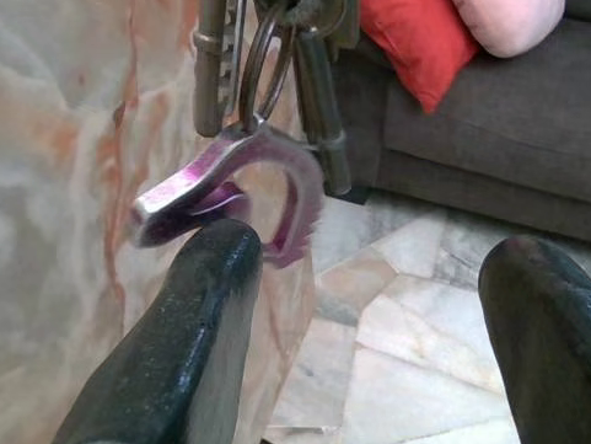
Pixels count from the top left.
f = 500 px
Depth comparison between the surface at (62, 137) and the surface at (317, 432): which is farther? the surface at (317, 432)
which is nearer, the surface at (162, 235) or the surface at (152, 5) the surface at (162, 235)
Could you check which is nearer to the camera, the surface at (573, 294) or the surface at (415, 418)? the surface at (573, 294)
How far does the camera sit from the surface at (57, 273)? roughly 0.268m
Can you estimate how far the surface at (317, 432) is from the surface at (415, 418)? roughly 0.179m
